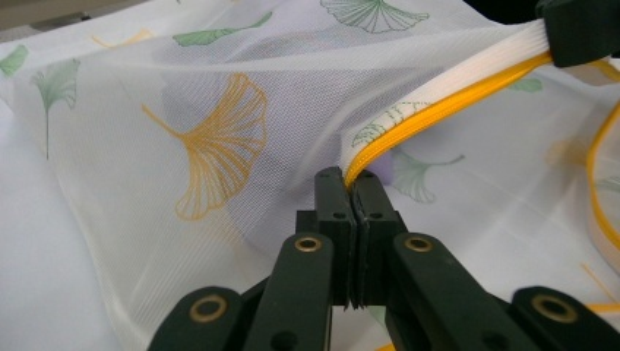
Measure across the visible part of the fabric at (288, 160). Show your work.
Real span ≈ 36.9 cm
Edges: (60, 183), (596, 131)
Span in the image = √((596 − 60)² + (183 − 131)²) = 539 px
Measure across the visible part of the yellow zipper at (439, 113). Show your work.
Real span ≈ 6.0 cm
Edges: (346, 172), (526, 60)
Span in the image = √((526 − 346)² + (172 − 60)²) = 212 px
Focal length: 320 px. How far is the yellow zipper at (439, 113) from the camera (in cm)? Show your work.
Depth = focal length × real span ÷ span in the image = 320 × 6.0 ÷ 212 = 9.1 cm
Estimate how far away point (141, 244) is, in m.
0.16
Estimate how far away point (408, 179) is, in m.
0.20
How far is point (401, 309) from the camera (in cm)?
6.8
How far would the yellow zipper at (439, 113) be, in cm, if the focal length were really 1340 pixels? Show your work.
Depth = focal length × real span ÷ span in the image = 1340 × 6.0 ÷ 212 = 37.9 cm
